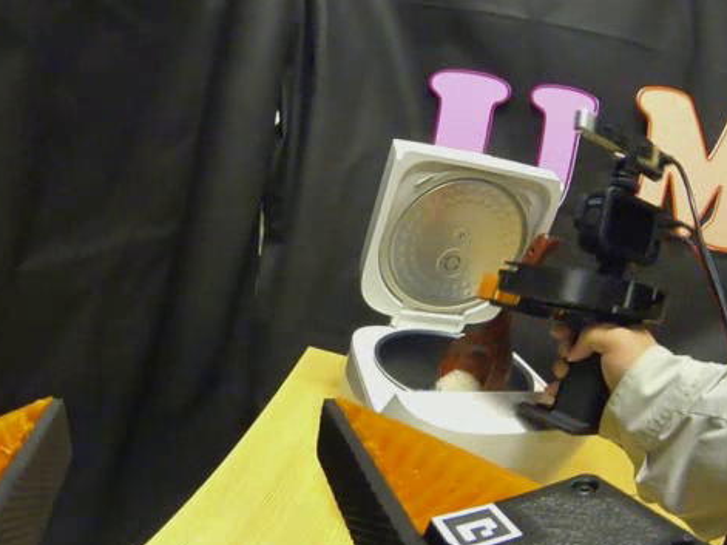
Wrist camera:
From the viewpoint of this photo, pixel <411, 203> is 58.1 centimeters away.
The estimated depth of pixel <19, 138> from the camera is 33.1 centimeters.
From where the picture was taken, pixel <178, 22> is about 51.1 centimeters away.
